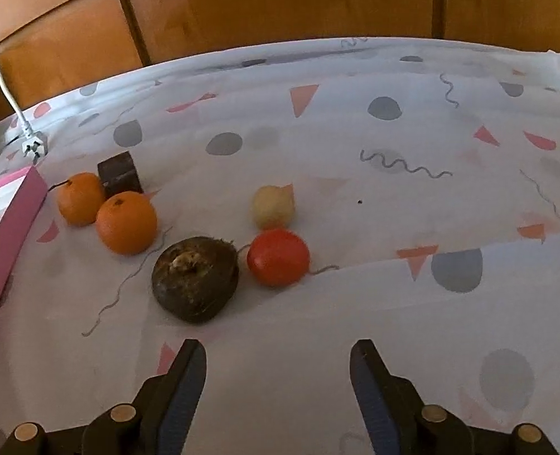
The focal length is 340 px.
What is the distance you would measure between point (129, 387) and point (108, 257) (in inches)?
3.65

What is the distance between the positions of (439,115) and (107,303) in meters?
0.293

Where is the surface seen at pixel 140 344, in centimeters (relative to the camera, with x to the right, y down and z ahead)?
(-7.1, 5.8, 15.6)

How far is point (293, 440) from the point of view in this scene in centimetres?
11.8

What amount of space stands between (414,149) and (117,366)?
0.243 metres

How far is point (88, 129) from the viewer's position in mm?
354

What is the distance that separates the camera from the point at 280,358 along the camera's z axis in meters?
0.146

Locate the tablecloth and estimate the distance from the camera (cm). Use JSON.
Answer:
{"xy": [452, 134], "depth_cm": 25.0}

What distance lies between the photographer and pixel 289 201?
0.651 feet

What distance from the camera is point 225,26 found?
0.375 metres

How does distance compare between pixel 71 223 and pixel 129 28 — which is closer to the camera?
pixel 71 223

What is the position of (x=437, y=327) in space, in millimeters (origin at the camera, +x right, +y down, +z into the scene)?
(74, 46, 145)

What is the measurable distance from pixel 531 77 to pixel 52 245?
1.794ft

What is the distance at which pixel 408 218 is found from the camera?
19.7 centimetres

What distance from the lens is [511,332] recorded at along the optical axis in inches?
5.31

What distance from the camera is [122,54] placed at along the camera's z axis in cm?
38.9

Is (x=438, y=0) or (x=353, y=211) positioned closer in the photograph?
(x=353, y=211)

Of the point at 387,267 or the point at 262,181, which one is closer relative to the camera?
the point at 387,267

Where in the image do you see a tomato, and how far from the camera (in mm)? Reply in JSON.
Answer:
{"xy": [278, 256], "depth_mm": 165}
